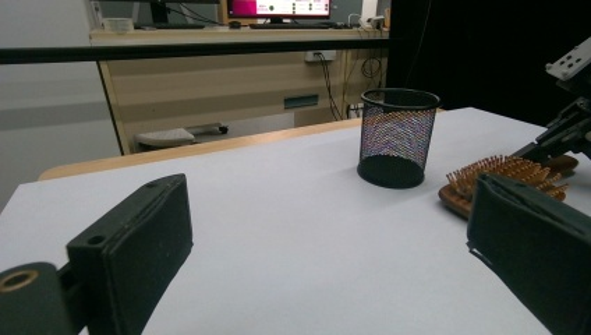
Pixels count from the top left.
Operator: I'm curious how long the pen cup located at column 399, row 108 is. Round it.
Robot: Roughly 13 cm.
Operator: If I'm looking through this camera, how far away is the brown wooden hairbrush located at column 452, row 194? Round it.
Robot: Roughly 31 cm.
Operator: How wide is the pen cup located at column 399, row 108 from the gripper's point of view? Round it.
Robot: Looks like 7 cm.
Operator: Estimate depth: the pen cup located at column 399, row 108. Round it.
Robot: Approximately 31 cm.
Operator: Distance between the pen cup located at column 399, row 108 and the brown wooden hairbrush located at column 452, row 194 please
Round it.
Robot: Best guess: 11 cm.
